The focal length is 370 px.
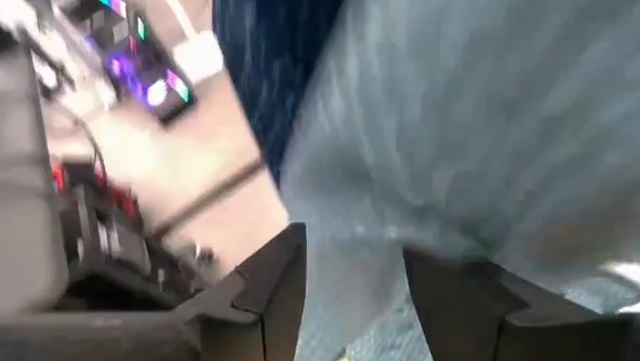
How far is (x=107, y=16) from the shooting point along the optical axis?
1.63m

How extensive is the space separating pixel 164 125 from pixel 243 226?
0.84 metres

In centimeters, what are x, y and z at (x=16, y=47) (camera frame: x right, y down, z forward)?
(-51.9, -22.7, 63.1)

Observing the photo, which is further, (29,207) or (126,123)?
(126,123)

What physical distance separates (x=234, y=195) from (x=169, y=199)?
1.059 feet

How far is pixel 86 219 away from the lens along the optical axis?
0.81m

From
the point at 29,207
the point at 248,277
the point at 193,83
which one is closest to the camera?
the point at 248,277

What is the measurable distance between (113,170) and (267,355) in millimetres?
2090

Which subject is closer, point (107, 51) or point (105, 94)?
point (107, 51)

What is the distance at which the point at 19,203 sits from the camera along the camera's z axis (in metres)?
0.42

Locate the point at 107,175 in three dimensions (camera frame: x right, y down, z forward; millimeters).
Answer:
(-1072, -26, 1870)

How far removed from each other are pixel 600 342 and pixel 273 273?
0.05m

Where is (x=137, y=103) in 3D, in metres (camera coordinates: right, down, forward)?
(-1.047, -0.442, 2.120)

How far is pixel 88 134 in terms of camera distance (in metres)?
2.07

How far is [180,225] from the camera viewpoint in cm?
159.6

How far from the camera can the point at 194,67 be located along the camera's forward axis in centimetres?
218.8

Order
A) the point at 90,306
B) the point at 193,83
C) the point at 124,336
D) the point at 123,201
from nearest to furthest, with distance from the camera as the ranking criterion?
1. the point at 124,336
2. the point at 90,306
3. the point at 123,201
4. the point at 193,83

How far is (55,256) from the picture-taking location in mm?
376

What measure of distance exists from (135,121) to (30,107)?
1644mm

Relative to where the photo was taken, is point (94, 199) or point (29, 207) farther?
point (94, 199)

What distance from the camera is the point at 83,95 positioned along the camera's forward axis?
2.27 meters

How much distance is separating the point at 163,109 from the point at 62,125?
74.4 centimetres

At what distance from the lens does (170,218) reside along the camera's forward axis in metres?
1.63
